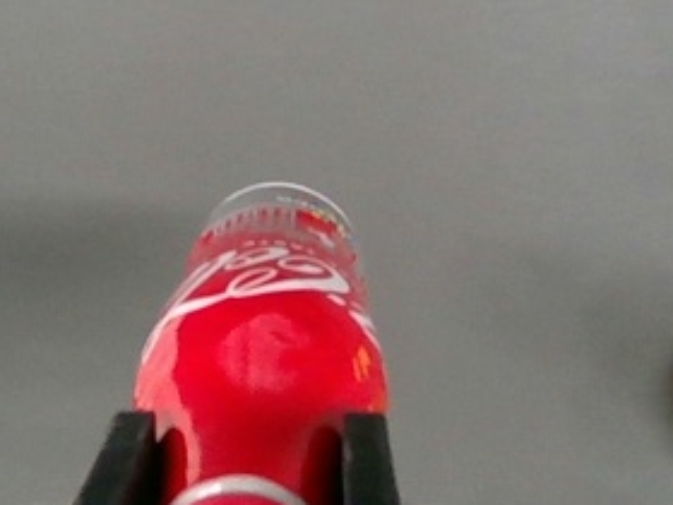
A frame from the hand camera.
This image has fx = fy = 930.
Is the small red-labelled plastic coke bottle at pixel (255, 410) less than 64 millimeters out from the lens? Yes or no?
=> no
How far does point (352, 335) lie from the point of view of this shot?
=> approximately 176 millimeters
Give me the depth of point (630, 419).
=> approximately 550 millimeters
I'd like the distance from the camera to point (537, 128).
=> approximately 505 millimeters
Camera distance of point (236, 236)?
=> approximately 207 millimeters
From the camera, how far is point (438, 135)?
=> approximately 504 millimeters
